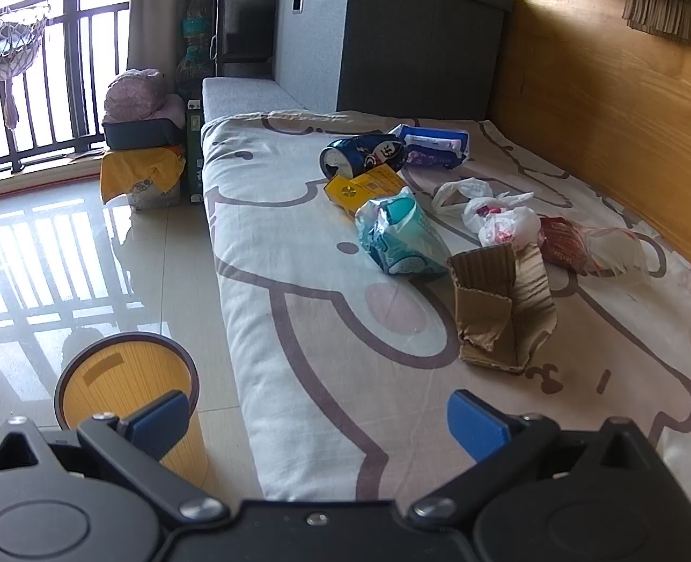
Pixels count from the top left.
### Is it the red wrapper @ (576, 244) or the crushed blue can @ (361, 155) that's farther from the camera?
The crushed blue can.

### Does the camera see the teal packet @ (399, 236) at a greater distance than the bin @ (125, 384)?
No.

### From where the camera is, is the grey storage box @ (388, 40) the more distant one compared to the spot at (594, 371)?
Yes.

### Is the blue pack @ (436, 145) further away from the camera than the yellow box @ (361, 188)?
Yes.

